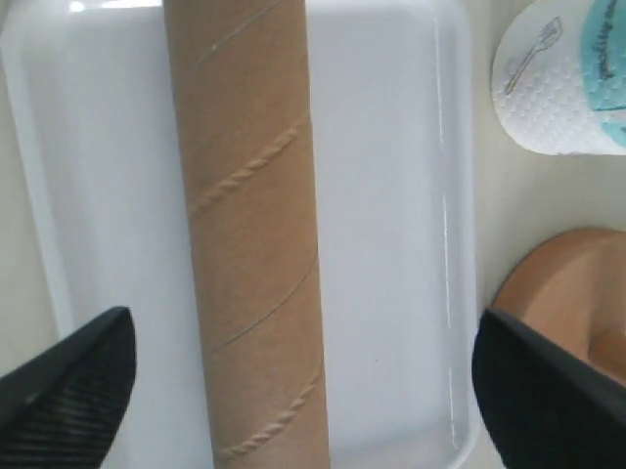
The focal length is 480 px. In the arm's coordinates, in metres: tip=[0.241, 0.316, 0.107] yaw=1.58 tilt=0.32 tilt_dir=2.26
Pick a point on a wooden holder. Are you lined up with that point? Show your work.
Wooden holder: pixel (567, 294)
Where the gripper would land: (270, 281)
Error right in the image ≈ 0.164 m
Error up in the image ≈ -0.027 m
Image right, in the arm's axes = (cos(yaw), sin(yaw)) = (cos(1.58), sin(1.58)) = (-0.009, 1.000)
Image up, in the arm's axes = (-sin(yaw), cos(yaw)) = (-1.000, -0.009)
Move = error right * image right + error up * image up = 0.164 * (-0.009, 1.000) + (-0.027) * (-1.000, -0.009) = (0.026, 0.164) m
Goal = tip + move = (0.241, 0.316) + (0.026, 0.164) = (0.267, 0.480) m
Distance to move = sqrt(0.026^2 + 0.164^2) = 0.166 m
Lined up (within 0.02 m)? 0.166 >= 0.02, so no
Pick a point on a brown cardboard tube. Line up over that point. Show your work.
Brown cardboard tube: pixel (249, 225)
Where the gripper would land: (270, 281)
Error right in the image ≈ -0.007 m
Error up in the image ≈ 0.020 m
Image right, in the arm's axes = (cos(yaw), sin(yaw)) = (cos(1.58), sin(1.58)) = (-0.009, 1.000)
Image up, in the arm's axes = (-sin(yaw), cos(yaw)) = (-1.000, -0.009)
Move = error right * image right + error up * image up = -0.007 * (-0.009, 1.000) + 0.020 * (-1.000, -0.009) = (-0.020, -0.007) m
Goal = tip + move = (0.241, 0.316) + (-0.020, -0.007) = (0.221, 0.309) m
Distance to move = sqrt((-0.020)^2 + (-0.007)^2) = 0.021 m
Lined up before moving (within 0.02 m)? 0.021 >= 0.02, so no
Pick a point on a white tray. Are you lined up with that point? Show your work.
White tray: pixel (391, 195)
Where the gripper would land: (270, 281)
Error right in the image ≈ 0.073 m
Error up in the image ≈ 0.023 m
Image right, in the arm's axes = (cos(yaw), sin(yaw)) = (cos(1.58), sin(1.58)) = (-0.009, 1.000)
Image up, in the arm's axes = (-sin(yaw), cos(yaw)) = (-1.000, -0.009)
Move = error right * image right + error up * image up = 0.073 * (-0.009, 1.000) + 0.023 * (-1.000, -0.009) = (-0.024, 0.073) m
Goal = tip + move = (0.241, 0.316) + (-0.024, 0.073) = (0.217, 0.389) m
Distance to move = sqrt((-0.024)^2 + 0.073^2) = 0.077 m
Lined up (within 0.02 m)? 0.077 >= 0.02, so no
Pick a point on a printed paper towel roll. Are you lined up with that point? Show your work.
Printed paper towel roll: pixel (562, 79)
Where the gripper would land: (270, 281)
Error right in the image ≈ 0.122 m
Error up in the image ≈ 0.076 m
Image right, in the arm's axes = (cos(yaw), sin(yaw)) = (cos(1.58), sin(1.58)) = (-0.009, 1.000)
Image up, in the arm's axes = (-sin(yaw), cos(yaw)) = (-1.000, -0.009)
Move = error right * image right + error up * image up = 0.122 * (-0.009, 1.000) + 0.076 * (-1.000, -0.009) = (-0.077, 0.121) m
Goal = tip + move = (0.241, 0.316) + (-0.077, 0.121) = (0.164, 0.437) m
Distance to move = sqrt((-0.077)^2 + 0.121^2) = 0.143 m
Lined up (within 0.02 m)? 0.143 >= 0.02, so no
